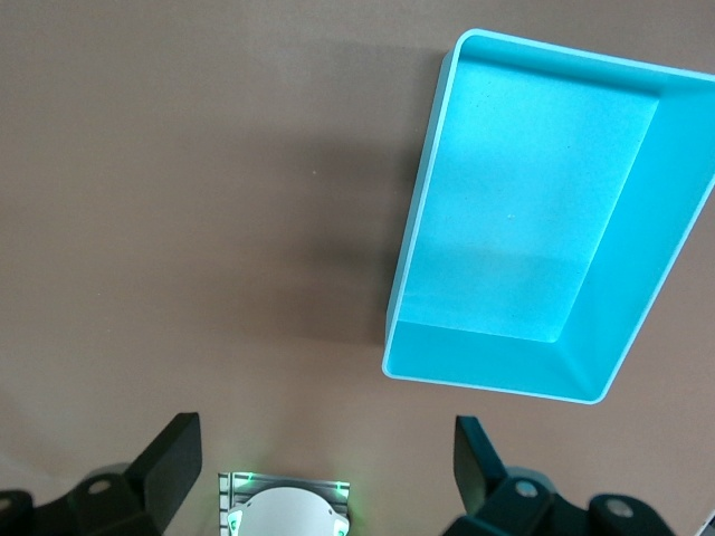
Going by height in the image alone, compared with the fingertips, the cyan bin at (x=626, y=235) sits higher.
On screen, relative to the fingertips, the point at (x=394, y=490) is lower.
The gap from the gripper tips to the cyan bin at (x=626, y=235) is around 41.4 cm.
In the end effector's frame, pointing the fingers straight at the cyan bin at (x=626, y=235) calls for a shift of 29.0 cm right and 6.3 cm up.
